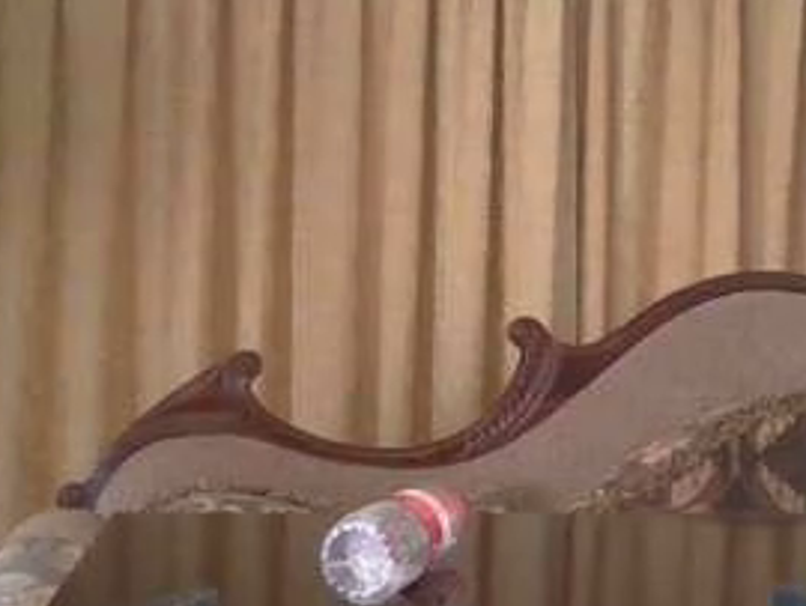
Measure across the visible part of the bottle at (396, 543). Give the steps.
Actual size: about 6.2 cm
Edges: (376, 503), (415, 581)
Apparent size = sqrt((415 - 376)^2 + (581 - 503)^2) = 87 px
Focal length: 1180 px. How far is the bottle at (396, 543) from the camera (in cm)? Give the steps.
Distance = focal length * actual size / apparent size = 1180 * 6.2 / 87 = 84.1 cm
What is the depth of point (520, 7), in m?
2.848
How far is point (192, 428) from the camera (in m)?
2.257
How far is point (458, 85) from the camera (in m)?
2.836
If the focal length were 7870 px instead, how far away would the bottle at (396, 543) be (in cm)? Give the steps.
Distance = focal length * actual size / apparent size = 7870 * 6.2 / 87 = 560.9 cm
